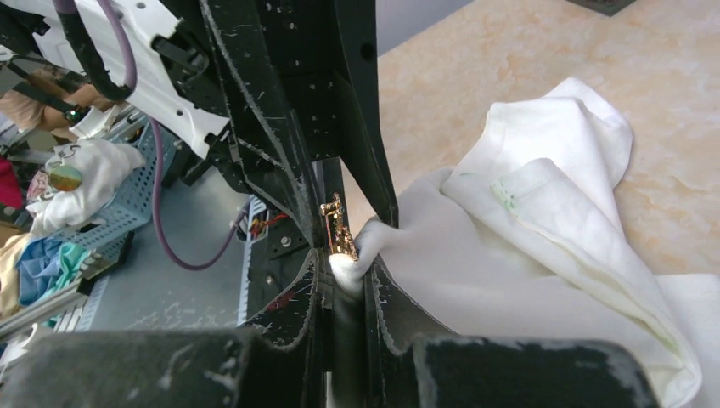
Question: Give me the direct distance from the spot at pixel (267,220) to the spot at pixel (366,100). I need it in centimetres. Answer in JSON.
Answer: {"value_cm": 40.6}

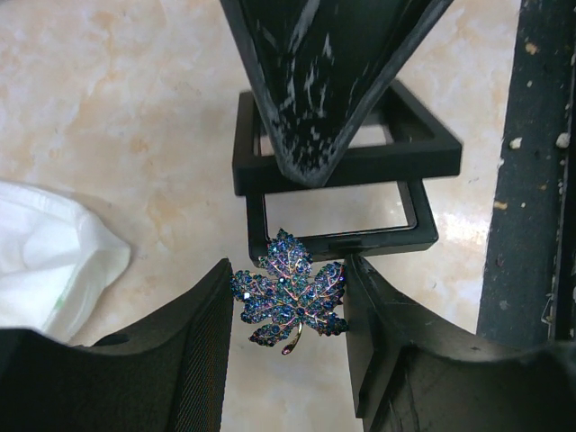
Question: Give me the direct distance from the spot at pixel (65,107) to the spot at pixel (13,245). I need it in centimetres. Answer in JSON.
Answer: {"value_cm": 9.6}

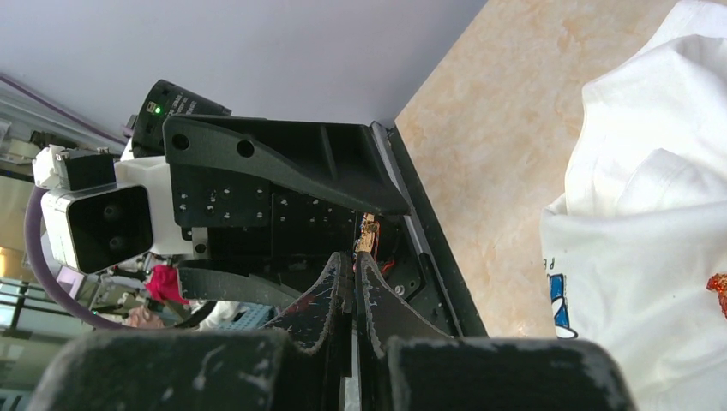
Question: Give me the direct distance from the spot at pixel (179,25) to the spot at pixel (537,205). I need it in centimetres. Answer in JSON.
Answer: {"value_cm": 60.2}

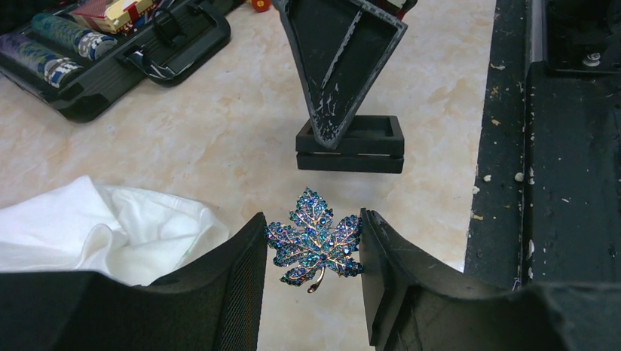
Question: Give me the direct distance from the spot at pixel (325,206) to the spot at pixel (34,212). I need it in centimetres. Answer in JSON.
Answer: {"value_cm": 27.7}

